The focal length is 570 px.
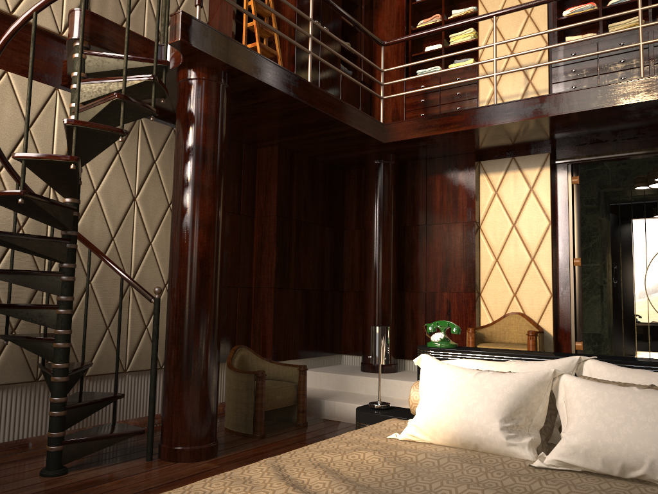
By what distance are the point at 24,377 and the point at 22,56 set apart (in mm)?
1893

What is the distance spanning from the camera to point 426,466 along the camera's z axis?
172cm

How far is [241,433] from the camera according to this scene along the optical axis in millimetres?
3690

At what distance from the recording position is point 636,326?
19.4 feet

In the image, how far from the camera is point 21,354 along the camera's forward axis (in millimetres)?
3249

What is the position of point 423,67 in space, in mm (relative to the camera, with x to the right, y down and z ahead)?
(969, -1849, 5867)

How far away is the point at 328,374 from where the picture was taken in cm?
485

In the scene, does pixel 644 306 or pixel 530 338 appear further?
pixel 644 306

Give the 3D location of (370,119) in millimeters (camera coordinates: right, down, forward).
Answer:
(333, -1024, 4574)

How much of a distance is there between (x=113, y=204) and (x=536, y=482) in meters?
3.14

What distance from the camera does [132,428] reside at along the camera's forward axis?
3.13 metres

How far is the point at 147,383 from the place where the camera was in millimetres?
3981

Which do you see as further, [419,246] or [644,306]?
[644,306]

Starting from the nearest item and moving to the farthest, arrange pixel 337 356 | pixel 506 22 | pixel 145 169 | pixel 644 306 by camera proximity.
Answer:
1. pixel 145 169
2. pixel 506 22
3. pixel 337 356
4. pixel 644 306

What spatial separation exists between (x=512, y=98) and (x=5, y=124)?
3.86m

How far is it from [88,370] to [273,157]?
2.27m

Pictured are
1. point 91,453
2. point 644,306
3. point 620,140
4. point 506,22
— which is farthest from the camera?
point 644,306

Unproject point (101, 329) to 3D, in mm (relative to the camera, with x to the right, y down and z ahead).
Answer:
(-1466, 529, 3677)

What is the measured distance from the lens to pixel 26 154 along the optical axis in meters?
2.52

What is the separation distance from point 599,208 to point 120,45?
493 centimetres

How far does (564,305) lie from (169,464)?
329cm

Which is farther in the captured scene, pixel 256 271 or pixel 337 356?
pixel 337 356

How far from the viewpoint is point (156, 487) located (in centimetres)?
265
